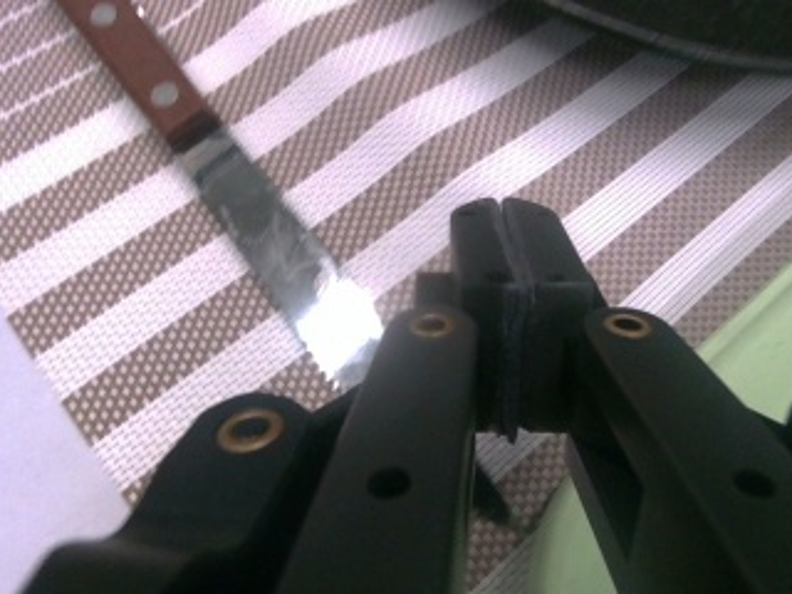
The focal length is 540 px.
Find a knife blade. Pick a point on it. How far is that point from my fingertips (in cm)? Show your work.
Where the fingertips would meet: pixel (486, 274), depth ≈ 10.8 cm
Knife blade: pixel (246, 228), depth ≈ 11.9 cm
Ahead = object depth − fingertip depth = 11.9 − 10.8 = 1.1 cm
Right of the fingertips ≈ -5.3 cm
Down from the fingertips ≈ -1.1 cm
Distance = √(ahead² + right² + down²) = √(1.1² + (-5.3)² + (-1.1)²) = 5.5 cm
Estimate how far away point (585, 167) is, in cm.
12.8
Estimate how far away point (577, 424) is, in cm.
8.6
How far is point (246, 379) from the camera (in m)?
0.109
